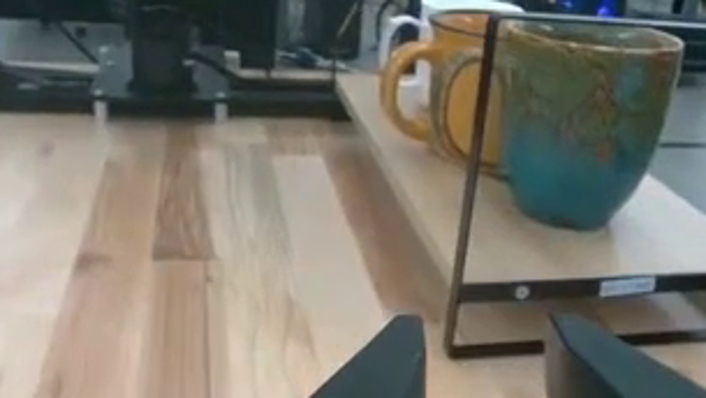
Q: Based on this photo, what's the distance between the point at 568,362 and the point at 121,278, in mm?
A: 402 mm.
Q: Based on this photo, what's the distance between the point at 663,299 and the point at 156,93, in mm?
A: 491 mm.
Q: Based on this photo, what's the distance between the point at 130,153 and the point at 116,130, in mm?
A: 62 mm.
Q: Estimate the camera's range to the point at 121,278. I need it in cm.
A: 46 cm.
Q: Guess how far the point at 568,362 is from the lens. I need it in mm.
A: 89 mm.
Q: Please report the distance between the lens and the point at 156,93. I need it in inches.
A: 29 in.
